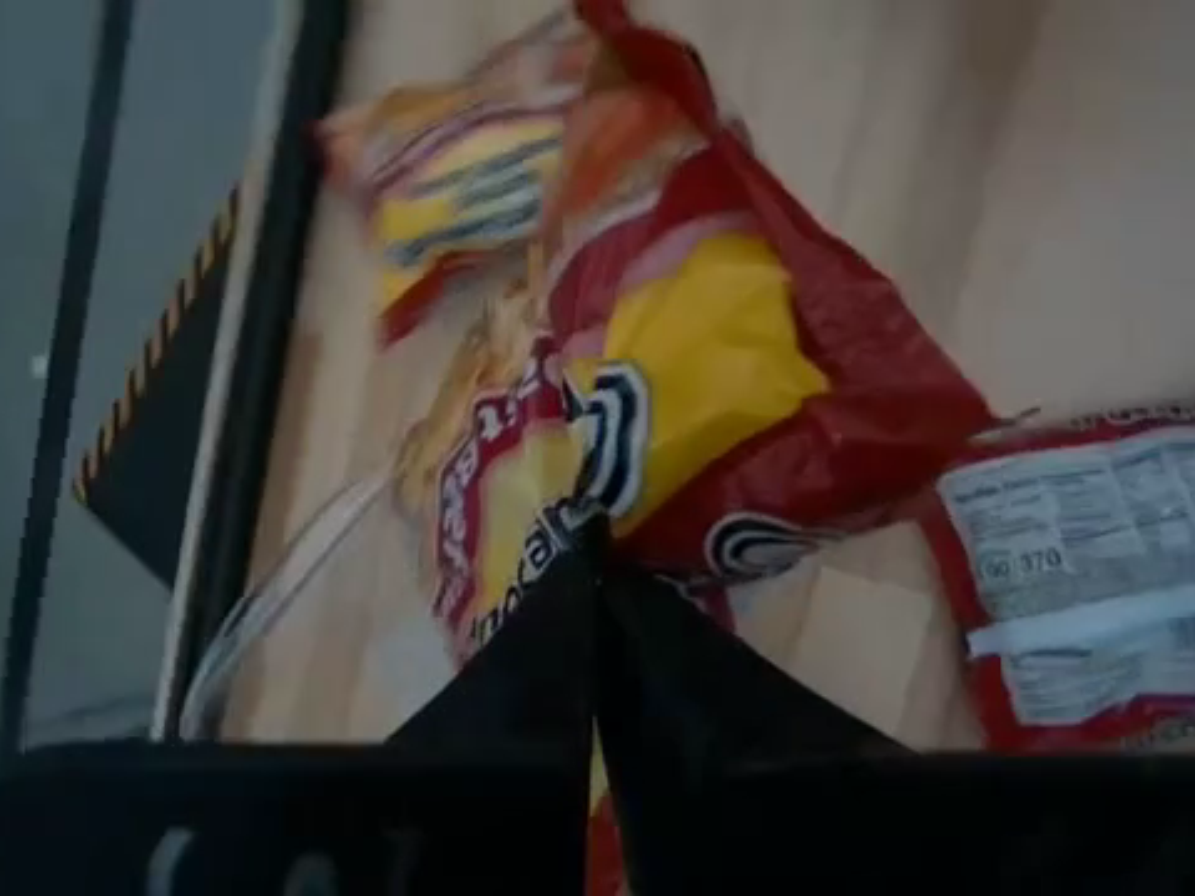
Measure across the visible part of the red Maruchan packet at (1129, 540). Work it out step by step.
Physical size ≈ 10.9 cm
Edge pixels: (1113, 414), (1156, 737)
Apparent size = √((1156 - 1113)² + (737 - 414)²) = 326 px
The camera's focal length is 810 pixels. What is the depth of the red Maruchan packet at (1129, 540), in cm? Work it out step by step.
Depth = focal length × physical size / apparent size = 810 × 10.9 / 326 = 27.1 cm
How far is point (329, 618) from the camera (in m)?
0.381
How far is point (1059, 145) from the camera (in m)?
0.283
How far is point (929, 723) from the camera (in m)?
0.303
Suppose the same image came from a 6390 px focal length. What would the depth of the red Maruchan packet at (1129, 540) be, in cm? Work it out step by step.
Depth = focal length × physical size / apparent size = 6390 × 10.9 / 326 = 213.7 cm
